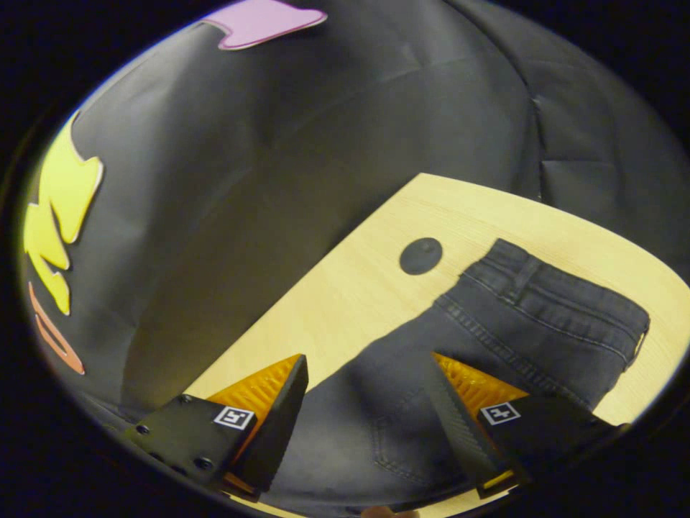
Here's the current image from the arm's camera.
Query: Estimate, in the real 3D scene, the distance from the point at (286,415) to the point at (422,340). No need to be exact. Write numbers in words.
Result: Twelve centimetres.
Query: Tell me the distance between the camera and the point at (422,340). No need to be exact. Write numbers in words.
Result: Seventeen centimetres.
Query: Tell me the depth offset from the point at (546,284) to the point at (320,222). No need to be exact. Write numbers in words.
Result: Twenty-four centimetres.
Query: Is the point at (453,126) less than 20 centimetres out from the lens?
Result: No.
Query: Find the depth of the point at (230,126). No need to be exact. Write numbers in words.
Result: Twenty-two centimetres.
Query: What depth would a depth sensor at the camera report for the point at (504,349)? No need to be exact. Write numbers in words.
Result: Twelve centimetres.
